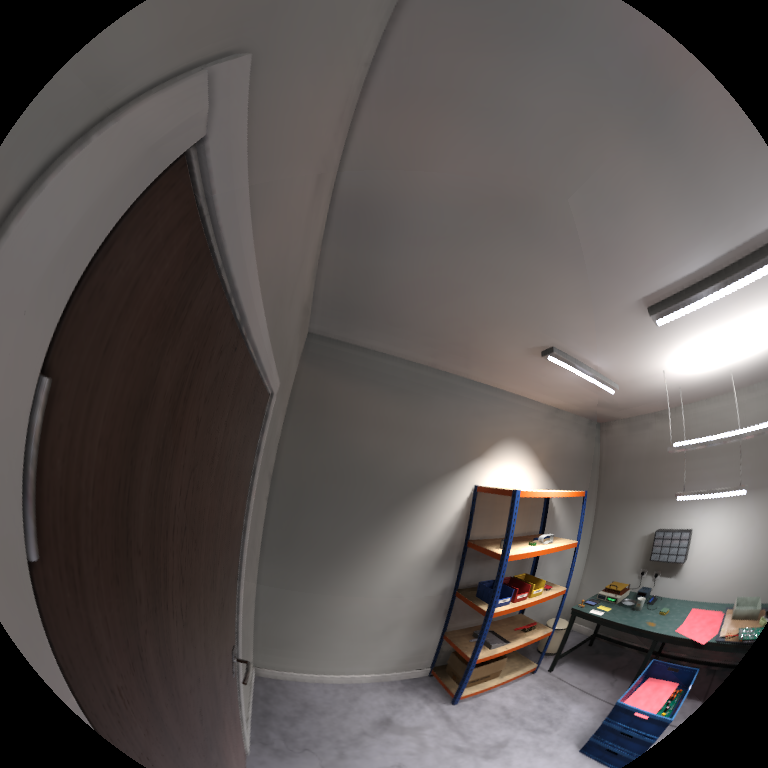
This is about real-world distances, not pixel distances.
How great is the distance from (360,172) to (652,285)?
118.0cm

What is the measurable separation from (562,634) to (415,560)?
76.49 inches

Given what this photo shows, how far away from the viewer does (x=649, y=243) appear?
1.698 feet

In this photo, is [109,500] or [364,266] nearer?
[109,500]

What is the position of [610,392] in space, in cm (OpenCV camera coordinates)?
(171.3, 6.4, 156.0)

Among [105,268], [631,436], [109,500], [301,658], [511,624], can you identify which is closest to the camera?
[105,268]

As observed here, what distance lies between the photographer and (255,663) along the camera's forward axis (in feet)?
3.356

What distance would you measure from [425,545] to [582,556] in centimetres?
218.3

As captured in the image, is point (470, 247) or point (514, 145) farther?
point (470, 247)

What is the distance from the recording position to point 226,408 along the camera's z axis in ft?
1.278

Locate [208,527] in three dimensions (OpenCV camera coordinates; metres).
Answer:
(-0.299, 0.245, 0.352)

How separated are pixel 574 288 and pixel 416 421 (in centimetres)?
128.0

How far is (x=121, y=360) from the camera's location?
0.385 feet

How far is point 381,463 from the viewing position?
66.46 inches

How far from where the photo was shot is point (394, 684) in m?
1.183

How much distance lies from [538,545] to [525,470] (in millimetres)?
676

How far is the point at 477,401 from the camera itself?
6.648ft

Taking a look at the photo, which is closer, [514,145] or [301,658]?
[514,145]

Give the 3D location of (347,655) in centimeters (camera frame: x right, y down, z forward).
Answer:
(-26.1, 194.2, 124.1)

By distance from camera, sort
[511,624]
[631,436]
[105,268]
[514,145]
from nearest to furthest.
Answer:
1. [105,268]
2. [514,145]
3. [511,624]
4. [631,436]

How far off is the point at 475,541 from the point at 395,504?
0.701 metres

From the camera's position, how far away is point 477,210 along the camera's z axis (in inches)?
27.16

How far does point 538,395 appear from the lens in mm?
2107
